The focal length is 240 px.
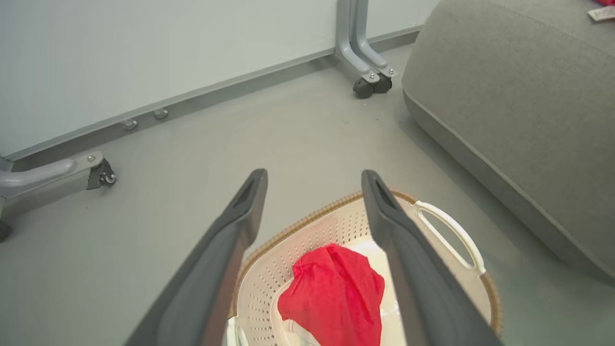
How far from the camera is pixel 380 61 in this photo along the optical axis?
0.717m

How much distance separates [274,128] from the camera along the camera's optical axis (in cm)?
65.3

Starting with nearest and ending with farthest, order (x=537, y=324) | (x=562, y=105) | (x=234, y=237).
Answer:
(x=234, y=237), (x=562, y=105), (x=537, y=324)

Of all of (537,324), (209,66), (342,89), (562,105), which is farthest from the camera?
(342,89)

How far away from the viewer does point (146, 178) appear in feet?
1.850

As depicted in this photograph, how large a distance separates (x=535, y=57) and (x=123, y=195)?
0.814 m

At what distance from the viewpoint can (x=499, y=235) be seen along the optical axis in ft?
1.508

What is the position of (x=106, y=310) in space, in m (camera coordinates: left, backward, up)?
(0.366, -0.401, -0.262)

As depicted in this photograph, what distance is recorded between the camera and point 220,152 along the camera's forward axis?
60.5 cm

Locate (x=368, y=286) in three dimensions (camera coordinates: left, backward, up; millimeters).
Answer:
(-98, -381, -198)

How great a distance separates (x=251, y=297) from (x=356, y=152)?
1.328ft

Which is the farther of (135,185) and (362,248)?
(135,185)

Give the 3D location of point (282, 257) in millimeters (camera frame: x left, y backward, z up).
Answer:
(39, -348, -137)

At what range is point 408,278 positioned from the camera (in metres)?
0.065

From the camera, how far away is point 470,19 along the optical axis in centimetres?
37.9

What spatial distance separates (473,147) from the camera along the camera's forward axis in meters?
0.439

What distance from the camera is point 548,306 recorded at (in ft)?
1.249

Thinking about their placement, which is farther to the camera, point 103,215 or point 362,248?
point 103,215

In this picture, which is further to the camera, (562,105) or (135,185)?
(135,185)

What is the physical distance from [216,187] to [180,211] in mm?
90

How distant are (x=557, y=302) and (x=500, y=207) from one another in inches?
7.43

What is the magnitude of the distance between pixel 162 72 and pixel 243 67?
0.206 metres

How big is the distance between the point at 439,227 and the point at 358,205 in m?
0.215
